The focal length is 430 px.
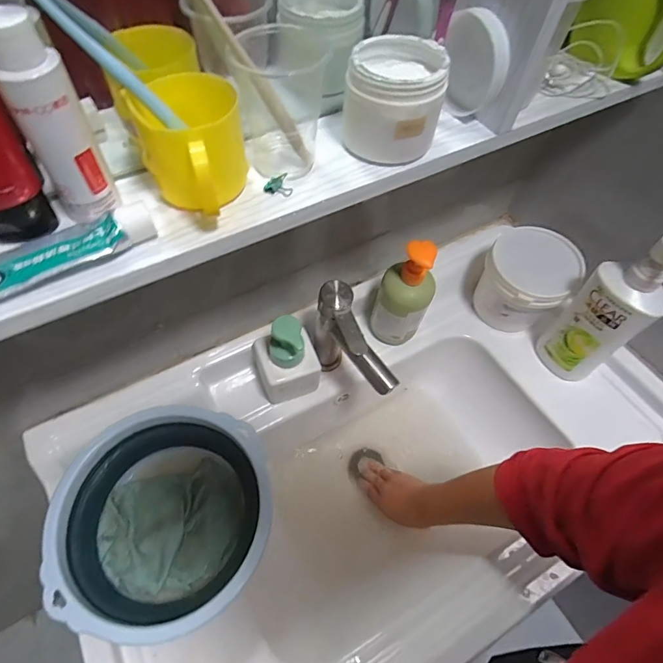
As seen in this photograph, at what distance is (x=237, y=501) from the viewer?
537 millimetres

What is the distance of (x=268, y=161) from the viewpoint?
35.6 centimetres

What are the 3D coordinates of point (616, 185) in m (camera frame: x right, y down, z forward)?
(0.413, -0.213, 0.646)

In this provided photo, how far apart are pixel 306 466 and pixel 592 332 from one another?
45.4cm

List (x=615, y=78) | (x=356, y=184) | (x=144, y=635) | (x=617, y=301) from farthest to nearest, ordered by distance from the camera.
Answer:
(x=617, y=301)
(x=615, y=78)
(x=144, y=635)
(x=356, y=184)

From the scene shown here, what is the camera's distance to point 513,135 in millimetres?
406

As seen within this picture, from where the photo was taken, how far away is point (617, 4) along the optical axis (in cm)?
37.9

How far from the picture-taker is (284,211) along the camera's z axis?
332mm

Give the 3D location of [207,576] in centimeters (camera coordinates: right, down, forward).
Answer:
(-14.4, 28.1, 49.2)

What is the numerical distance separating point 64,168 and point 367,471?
595 millimetres

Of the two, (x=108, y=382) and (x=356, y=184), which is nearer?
(x=356, y=184)

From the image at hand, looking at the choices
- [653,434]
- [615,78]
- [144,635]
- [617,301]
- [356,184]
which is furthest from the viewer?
[653,434]

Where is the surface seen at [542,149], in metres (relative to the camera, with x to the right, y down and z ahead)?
(0.287, -0.249, 0.600)

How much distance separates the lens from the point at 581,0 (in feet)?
1.14

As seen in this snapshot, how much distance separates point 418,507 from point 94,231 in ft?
1.63

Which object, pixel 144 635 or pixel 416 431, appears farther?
pixel 416 431

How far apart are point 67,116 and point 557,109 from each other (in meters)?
0.42

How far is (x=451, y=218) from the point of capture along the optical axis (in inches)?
29.41

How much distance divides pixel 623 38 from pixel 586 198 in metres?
0.27

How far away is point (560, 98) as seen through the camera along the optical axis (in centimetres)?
43.1

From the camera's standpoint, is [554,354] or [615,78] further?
[554,354]

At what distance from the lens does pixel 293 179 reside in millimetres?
347

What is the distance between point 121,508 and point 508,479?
17.27 inches
